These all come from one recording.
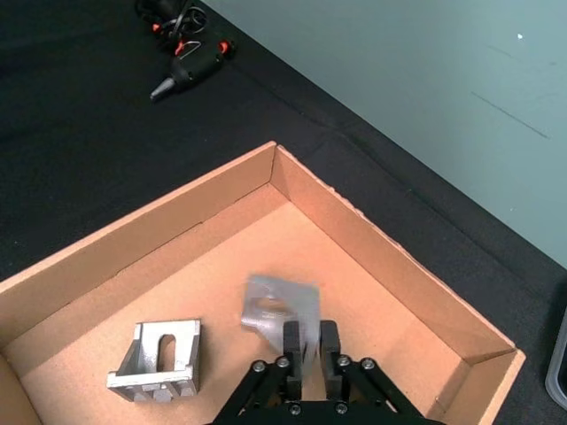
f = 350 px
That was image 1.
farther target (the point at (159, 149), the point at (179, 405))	The point at (159, 149).
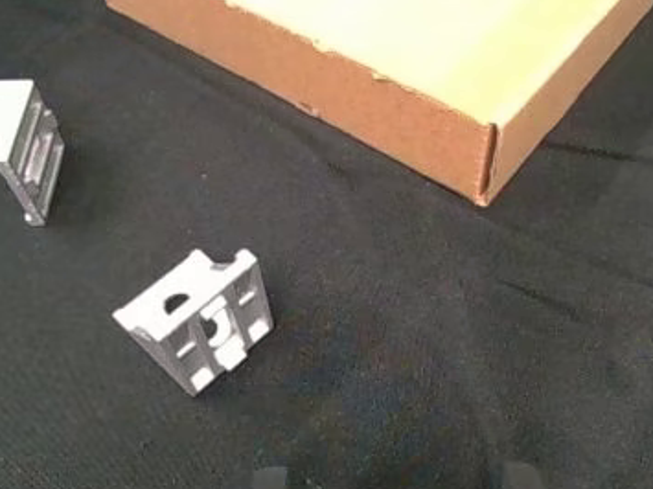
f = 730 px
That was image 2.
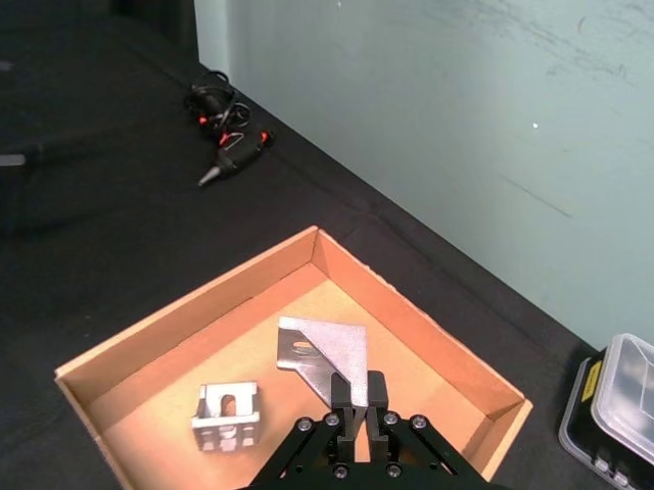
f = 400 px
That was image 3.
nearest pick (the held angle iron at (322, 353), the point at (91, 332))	The held angle iron at (322, 353).
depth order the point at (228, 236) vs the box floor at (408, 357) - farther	The point at (228, 236).
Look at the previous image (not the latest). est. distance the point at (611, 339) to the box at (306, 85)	14.1 centimeters.
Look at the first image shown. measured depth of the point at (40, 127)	27.7 centimeters.
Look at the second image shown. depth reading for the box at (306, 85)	27.4 centimeters.
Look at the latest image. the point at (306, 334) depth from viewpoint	16.1 centimeters.
